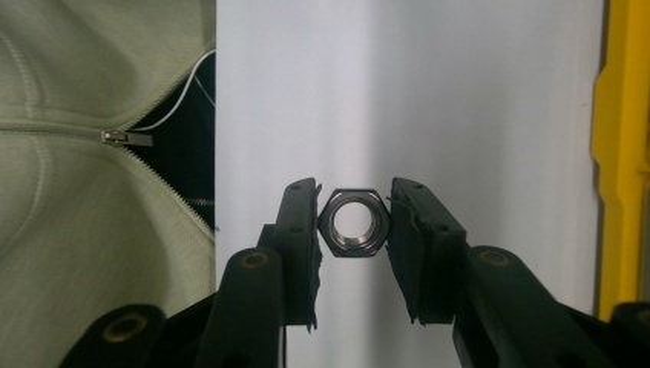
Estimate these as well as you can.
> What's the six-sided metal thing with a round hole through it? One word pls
Nut
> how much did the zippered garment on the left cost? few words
Can't tell from the photo.
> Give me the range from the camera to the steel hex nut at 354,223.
22.5 cm
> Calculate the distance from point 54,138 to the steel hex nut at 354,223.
18.3 cm
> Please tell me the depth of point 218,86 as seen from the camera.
22.2 cm
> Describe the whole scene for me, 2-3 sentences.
A black two-jaw gripper reaches in from the bottom, with a hex nut between its jaw tips over a plain white surface. On the left is a pale greenish-beige garment with a zipper and a thin white cord near it. A yellow object runs along the right edge.
